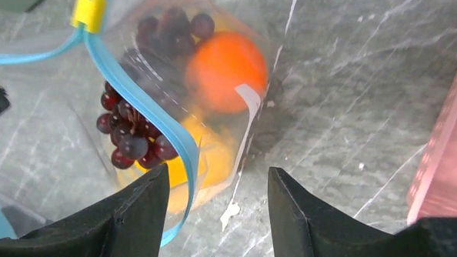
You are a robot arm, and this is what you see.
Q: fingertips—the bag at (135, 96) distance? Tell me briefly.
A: The bag at (135, 96) sits 49 millimetres from the gripper's fingertips.
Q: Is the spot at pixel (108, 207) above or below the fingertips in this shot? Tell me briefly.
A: The spot at pixel (108, 207) appears below the fingertips in the shot.
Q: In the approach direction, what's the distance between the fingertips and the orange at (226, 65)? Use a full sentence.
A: Projected onto the approach axis, the distance from the fingertips to the orange at (226, 65) comes to 137 millimetres.
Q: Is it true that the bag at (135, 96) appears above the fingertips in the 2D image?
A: Yes.
